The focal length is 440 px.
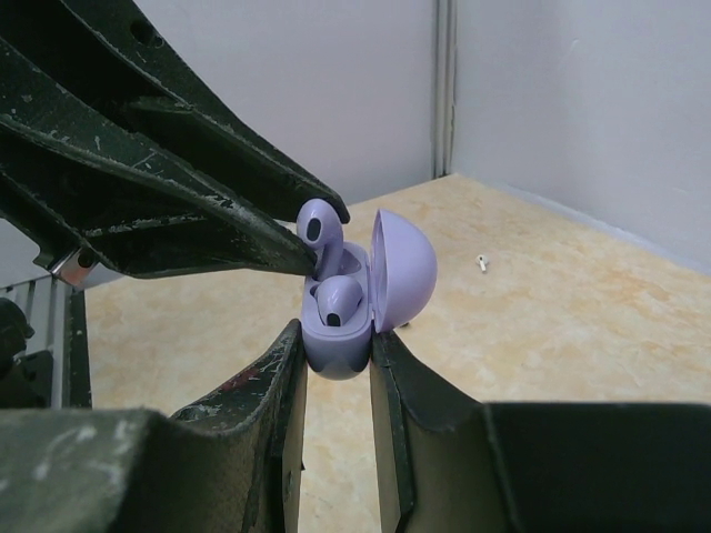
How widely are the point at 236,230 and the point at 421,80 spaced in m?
0.809

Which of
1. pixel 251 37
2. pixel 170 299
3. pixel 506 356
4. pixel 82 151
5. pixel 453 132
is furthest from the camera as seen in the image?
pixel 453 132

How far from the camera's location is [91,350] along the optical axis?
1.690 ft

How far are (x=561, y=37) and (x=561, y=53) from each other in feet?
0.073

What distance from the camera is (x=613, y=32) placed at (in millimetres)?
565

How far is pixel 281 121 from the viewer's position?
2.429 feet

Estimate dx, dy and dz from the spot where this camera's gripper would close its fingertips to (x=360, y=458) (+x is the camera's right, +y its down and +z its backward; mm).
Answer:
(8, 140, -220)

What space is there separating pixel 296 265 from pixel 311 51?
0.683 metres

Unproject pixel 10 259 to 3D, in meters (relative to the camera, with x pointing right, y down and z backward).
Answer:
(-0.509, -0.016, -0.635)

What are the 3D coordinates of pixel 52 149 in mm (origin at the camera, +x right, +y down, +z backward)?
(-78, -31, -111)

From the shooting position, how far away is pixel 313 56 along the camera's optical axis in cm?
71.7

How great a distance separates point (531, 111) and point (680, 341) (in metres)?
0.434

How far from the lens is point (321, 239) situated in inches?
5.02

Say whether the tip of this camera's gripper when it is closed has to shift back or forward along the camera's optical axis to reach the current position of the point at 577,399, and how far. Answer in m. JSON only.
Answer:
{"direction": "forward", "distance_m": 0.254}

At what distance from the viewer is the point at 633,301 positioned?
51.4cm

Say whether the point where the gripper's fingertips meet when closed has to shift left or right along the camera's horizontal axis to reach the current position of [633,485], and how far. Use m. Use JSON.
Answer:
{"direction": "right", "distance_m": 0.023}

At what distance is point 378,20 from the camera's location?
2.434 feet

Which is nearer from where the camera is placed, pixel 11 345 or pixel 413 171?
pixel 11 345

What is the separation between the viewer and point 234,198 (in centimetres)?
12.4

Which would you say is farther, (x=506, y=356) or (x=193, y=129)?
(x=506, y=356)

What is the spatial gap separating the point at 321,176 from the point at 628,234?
51.9cm

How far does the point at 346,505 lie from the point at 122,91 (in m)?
0.319

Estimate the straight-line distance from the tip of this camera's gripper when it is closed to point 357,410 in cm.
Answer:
28.7

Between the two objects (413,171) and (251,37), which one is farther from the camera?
(413,171)

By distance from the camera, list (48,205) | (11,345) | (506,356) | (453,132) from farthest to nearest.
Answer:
(453,132) → (506,356) → (11,345) → (48,205)

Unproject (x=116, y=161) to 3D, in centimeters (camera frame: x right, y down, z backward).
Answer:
(-6.3, -2.9, -11.4)

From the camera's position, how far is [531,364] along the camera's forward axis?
1.453 feet
